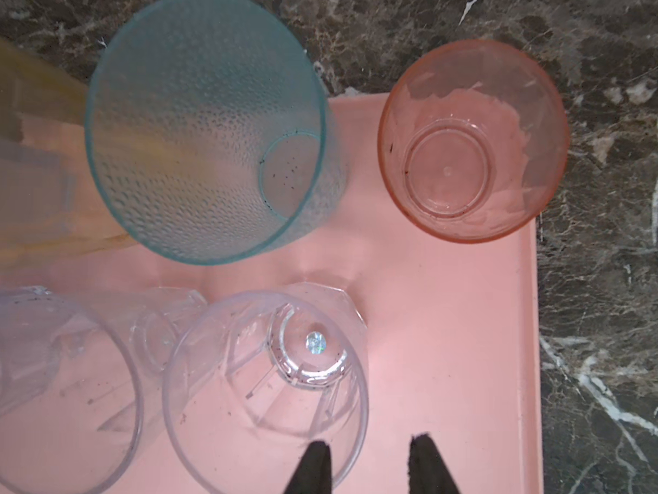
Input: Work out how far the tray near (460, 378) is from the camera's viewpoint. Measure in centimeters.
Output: The camera is 21.7 cm from the tray near (460, 378).
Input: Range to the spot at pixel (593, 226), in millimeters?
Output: That's 200 mm.
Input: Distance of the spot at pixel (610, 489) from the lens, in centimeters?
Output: 20.4 cm, roughly.
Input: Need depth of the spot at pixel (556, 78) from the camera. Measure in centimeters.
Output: Somewhere near 20.1 cm.
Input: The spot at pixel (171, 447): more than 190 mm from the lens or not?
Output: yes
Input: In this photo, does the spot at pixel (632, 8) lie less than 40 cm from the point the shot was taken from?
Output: yes
